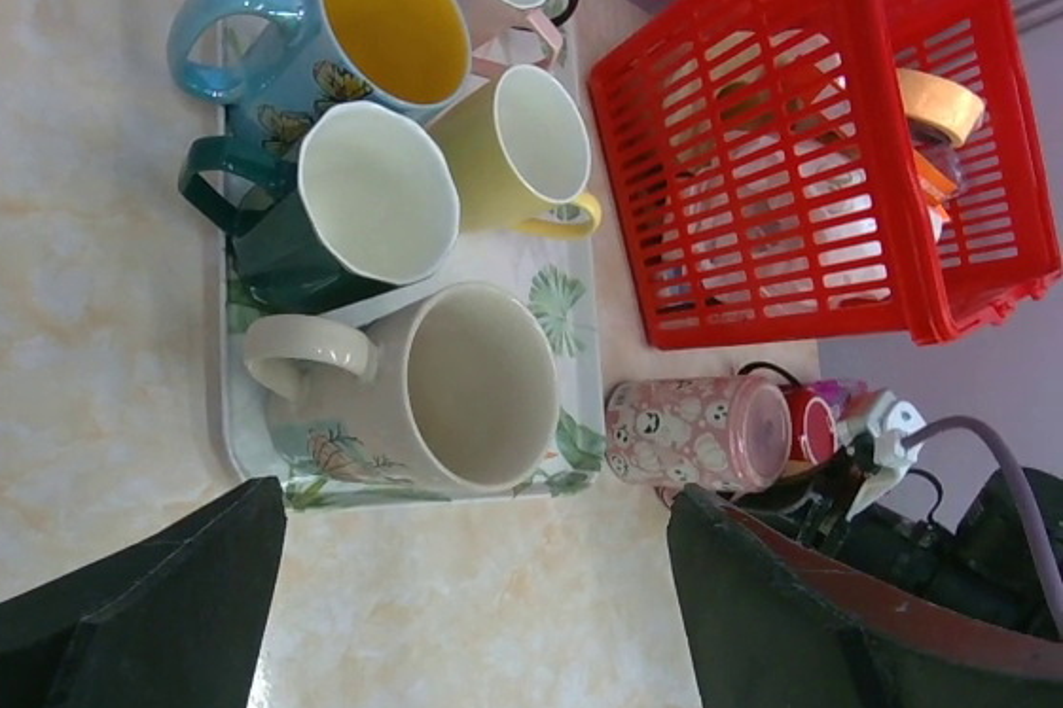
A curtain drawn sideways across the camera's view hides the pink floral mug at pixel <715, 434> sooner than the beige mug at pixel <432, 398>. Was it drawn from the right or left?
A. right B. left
A
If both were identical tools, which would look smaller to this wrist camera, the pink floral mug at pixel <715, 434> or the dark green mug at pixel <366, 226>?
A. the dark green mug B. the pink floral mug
B
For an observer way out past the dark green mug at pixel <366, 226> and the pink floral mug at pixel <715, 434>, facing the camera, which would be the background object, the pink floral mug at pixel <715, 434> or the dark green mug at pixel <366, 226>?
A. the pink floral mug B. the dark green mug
B
